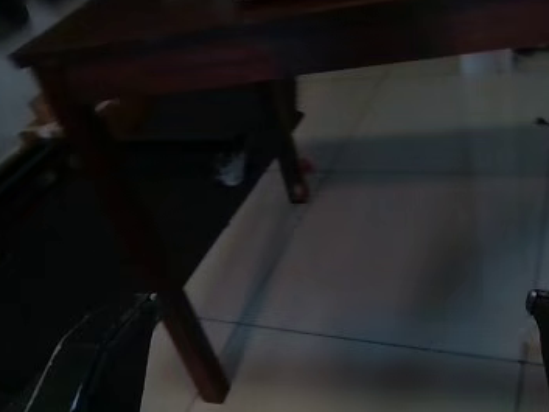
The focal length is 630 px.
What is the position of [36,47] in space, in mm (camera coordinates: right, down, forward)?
(-270, -180, 723)

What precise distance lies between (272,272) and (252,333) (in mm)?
152

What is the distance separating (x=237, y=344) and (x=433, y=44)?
2.221 feet

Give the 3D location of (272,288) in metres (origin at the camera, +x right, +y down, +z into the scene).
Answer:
(-0.003, 0.155, 1.177)

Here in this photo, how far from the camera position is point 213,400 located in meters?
0.997

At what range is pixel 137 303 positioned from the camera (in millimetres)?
106

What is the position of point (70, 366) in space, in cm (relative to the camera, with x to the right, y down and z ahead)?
(-2.7, 2.1, 8.2)

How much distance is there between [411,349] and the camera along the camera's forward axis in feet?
3.211

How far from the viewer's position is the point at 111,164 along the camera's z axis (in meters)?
0.774

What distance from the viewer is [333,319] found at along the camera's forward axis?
3.519 ft

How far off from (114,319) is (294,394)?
0.920 meters

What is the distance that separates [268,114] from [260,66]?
64.0 centimetres

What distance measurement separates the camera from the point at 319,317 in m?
1.084

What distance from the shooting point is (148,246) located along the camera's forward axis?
2.763 feet

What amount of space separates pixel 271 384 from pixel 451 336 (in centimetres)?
29.7

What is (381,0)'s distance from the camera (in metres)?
0.552

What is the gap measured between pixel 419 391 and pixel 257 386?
0.846ft

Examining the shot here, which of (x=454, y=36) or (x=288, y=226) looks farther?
(x=288, y=226)

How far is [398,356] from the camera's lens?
3.195ft
